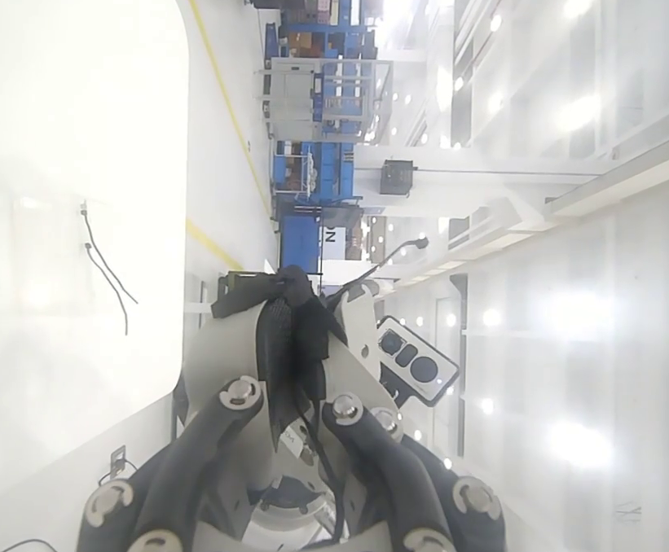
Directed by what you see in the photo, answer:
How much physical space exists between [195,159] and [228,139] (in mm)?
921

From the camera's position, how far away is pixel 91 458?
1.346 metres

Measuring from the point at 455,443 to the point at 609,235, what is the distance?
3.680 meters

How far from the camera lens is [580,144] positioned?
492.8 centimetres

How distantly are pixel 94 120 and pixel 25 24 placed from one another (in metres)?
0.091

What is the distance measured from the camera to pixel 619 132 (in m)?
4.550

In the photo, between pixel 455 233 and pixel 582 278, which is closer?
pixel 582 278

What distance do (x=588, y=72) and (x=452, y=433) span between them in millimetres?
5220

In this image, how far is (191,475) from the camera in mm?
69

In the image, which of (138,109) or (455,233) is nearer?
(138,109)

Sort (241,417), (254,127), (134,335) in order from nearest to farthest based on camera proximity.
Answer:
(241,417), (134,335), (254,127)

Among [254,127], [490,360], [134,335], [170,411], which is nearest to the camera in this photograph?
[134,335]

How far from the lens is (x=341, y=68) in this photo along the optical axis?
5.139m

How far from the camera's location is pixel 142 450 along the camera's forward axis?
1.769 metres

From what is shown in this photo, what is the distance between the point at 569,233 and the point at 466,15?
3527 millimetres

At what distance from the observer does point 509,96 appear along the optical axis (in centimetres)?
574.2

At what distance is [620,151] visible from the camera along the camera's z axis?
14.890 feet

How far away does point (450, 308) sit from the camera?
263.24 inches

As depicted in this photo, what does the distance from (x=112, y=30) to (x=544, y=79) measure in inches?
241.89

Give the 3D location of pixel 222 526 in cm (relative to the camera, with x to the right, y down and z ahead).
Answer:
(-2.5, 5.6, 7.3)

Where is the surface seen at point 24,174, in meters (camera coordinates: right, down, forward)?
(-0.236, -0.075, 0.264)

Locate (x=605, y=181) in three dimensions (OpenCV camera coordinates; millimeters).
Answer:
(3028, -1001, 4562)

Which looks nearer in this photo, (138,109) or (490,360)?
(138,109)
